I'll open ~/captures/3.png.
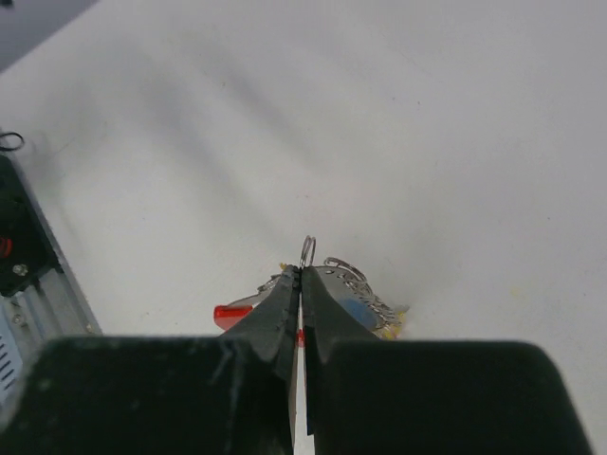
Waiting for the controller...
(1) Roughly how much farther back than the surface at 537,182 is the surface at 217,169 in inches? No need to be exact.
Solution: About 3 inches.
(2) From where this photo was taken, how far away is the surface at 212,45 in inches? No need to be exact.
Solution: 19 inches, roughly.
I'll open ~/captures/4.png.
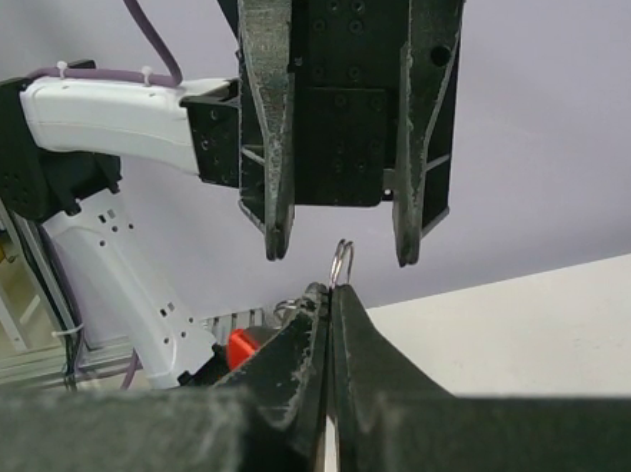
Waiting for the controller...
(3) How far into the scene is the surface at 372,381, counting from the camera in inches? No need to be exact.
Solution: Estimated at 3 inches.
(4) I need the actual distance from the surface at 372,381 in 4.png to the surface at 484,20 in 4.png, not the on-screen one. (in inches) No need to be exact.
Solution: Estimated: 30 inches.
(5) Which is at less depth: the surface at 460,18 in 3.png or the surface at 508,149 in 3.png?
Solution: Looks like the surface at 508,149 in 3.png.
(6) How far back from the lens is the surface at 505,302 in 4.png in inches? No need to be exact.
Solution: The camera is 31 inches from the surface at 505,302 in 4.png.
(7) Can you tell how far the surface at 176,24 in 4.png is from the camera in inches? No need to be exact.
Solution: Maybe 28 inches.
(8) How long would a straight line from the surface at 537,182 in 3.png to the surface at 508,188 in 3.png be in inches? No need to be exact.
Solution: I'd say 1 inch.
